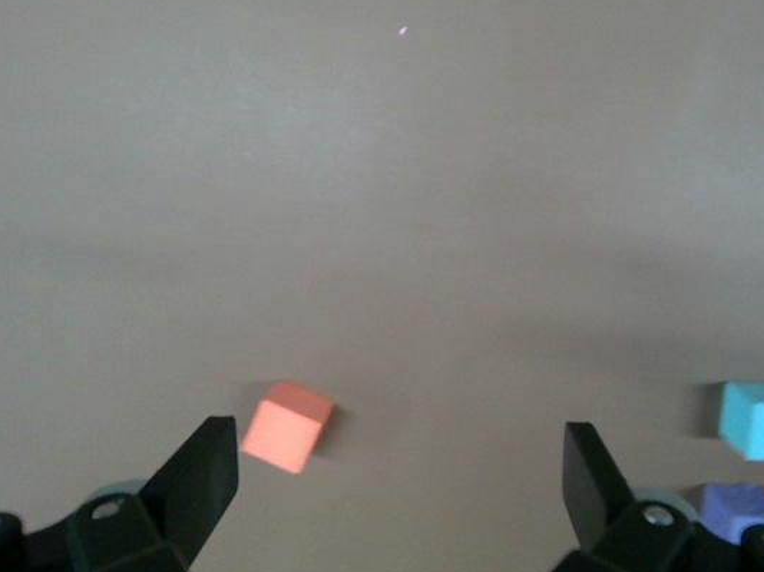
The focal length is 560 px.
Q1. so is the pink cube near <290, 420> left of the tool tip or what
True or false?
A1. true

Q2. By how much should the gripper move forward to bring its tips level with the pink cube near <290, 420>?
A2. approximately 37.8 centimetres

